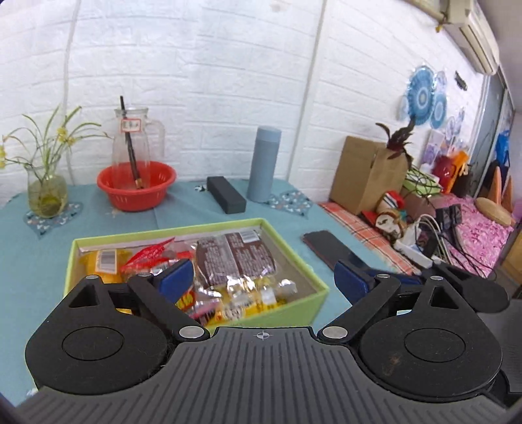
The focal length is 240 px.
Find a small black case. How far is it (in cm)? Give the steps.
Location: (226, 195)
Endpoints: (217, 202), (234, 187)
Size in pixels = sqrt((234 - 217)**2 + (202 - 187)**2) = 23 px
True size ~ 5.7 cm
Depth = focal length * true size / size in pixels = 240 * 5.7 / 23 = 59.5 cm
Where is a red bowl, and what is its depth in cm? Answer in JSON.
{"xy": [137, 201], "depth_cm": 45.5}
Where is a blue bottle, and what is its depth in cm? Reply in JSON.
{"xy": [263, 163], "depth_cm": 58.4}
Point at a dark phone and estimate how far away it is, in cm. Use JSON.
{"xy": [326, 245], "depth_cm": 49.1}
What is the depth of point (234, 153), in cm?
69.2
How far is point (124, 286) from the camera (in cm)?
8.4
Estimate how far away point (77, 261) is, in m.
0.23
